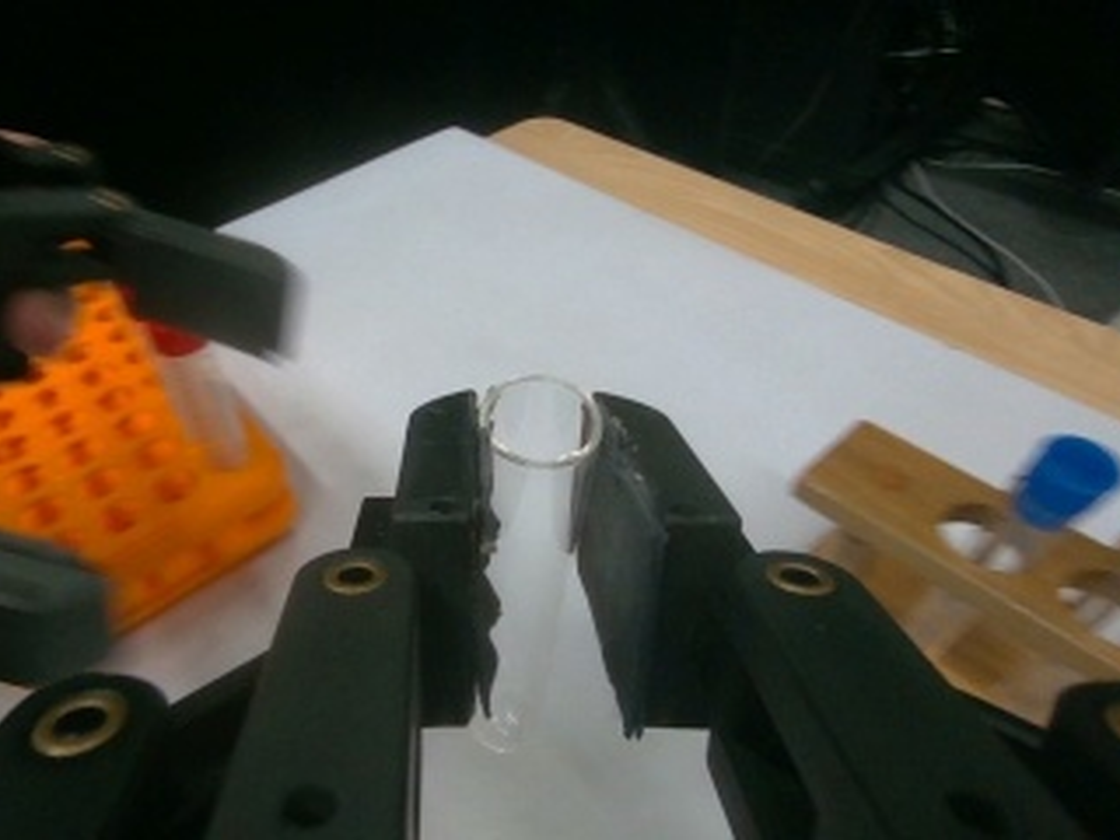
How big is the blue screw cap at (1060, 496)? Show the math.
True size ≈ 2.1 cm
Edges: (1040, 527), (1094, 446)
Size in the image = √((1094 - 1040)² + (527 - 446)²) = 97 px
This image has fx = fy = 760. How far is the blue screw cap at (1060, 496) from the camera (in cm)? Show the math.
Depth = focal length · true size / size in the image = 760 · 2.1 / 97 = 16.5 cm
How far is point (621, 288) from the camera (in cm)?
43.5
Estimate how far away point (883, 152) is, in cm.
158.5
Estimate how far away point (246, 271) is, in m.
0.173
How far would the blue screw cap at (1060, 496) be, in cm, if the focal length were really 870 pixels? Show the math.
Depth = focal length · true size / size in the image = 870 · 2.1 / 97 = 18.8 cm
